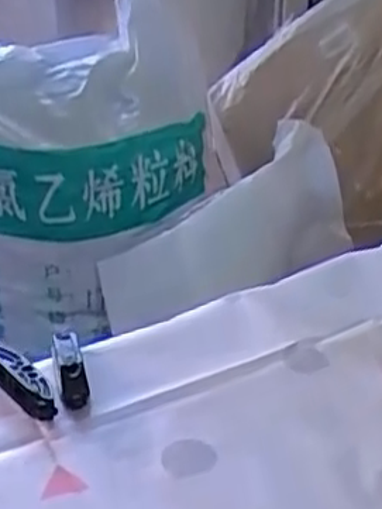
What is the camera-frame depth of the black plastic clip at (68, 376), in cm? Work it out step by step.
Edges: (64, 332), (78, 410)
Actual size across the line of sight ≈ 5.2 cm
Apparent size = √((78 − 64)² + (410 − 332)²) = 79 px
Focal length ≈ 850 px
Depth = focal length × actual size ÷ apparent size = 850 × 5.2 ÷ 79 = 55.9 cm
